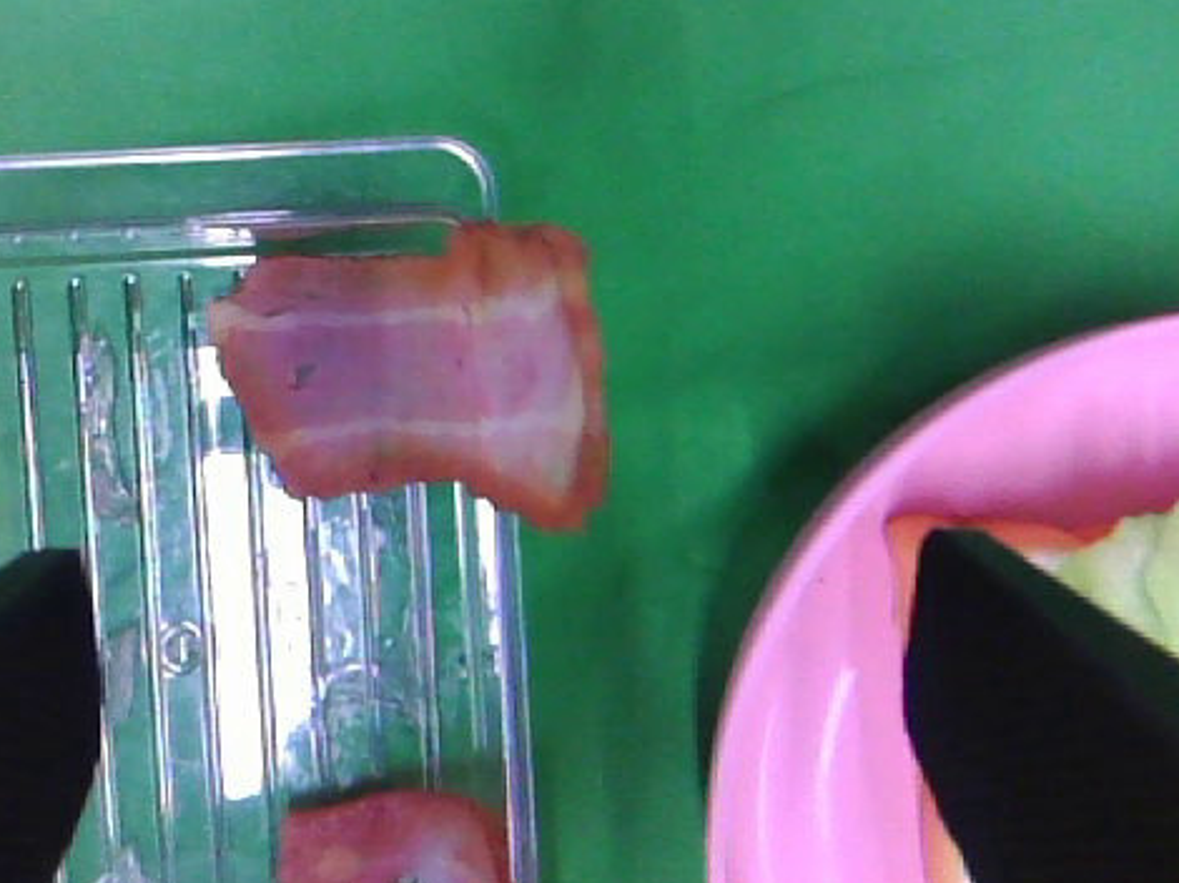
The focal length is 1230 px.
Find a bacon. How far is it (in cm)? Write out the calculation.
Pixel: (387, 871)
Endpoints: (279, 874), (505, 874)
Apparent size = 505 − 279 = 226 px
True size ≈ 4.6 cm
Distance from the camera = focal length × true size / apparent size = 1230 × 4.6 / 226 = 25.0 cm
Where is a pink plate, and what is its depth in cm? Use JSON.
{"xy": [1107, 425], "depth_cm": 25.5}
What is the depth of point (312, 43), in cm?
25.2
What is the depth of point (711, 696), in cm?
26.1
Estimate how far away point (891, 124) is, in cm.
25.9
